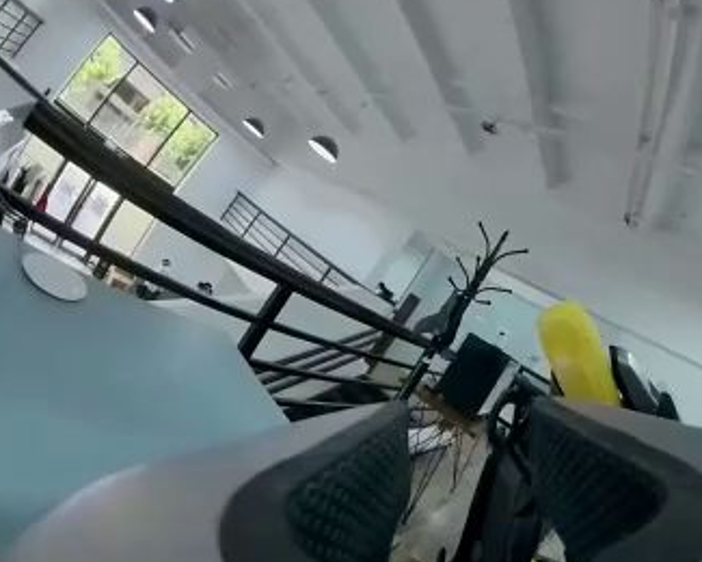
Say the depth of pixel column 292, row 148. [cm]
approximately 673.9 centimeters

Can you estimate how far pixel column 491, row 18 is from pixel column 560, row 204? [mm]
approximately 2365 millimeters

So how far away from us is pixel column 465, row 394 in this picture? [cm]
approximately 181.8 centimeters

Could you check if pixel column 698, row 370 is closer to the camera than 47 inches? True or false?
false

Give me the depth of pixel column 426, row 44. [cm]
approximately 286.9 centimeters

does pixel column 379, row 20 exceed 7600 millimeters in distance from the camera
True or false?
false

